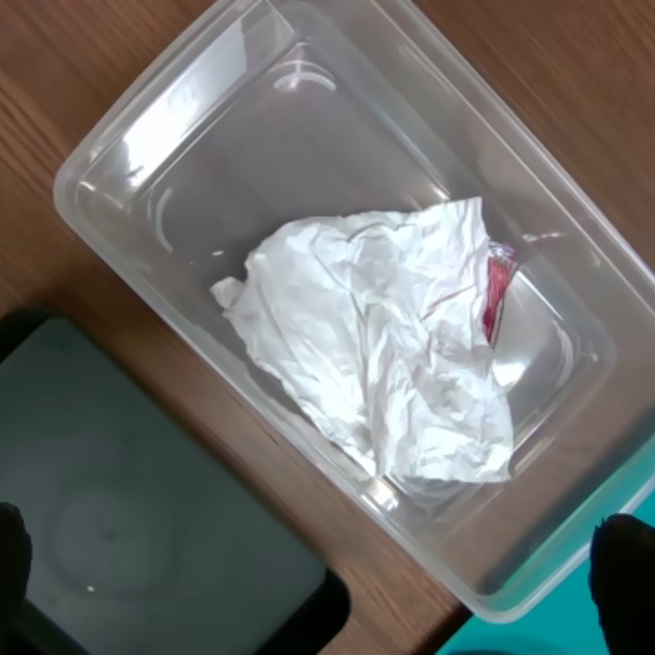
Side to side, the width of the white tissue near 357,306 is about 13.0 cm.
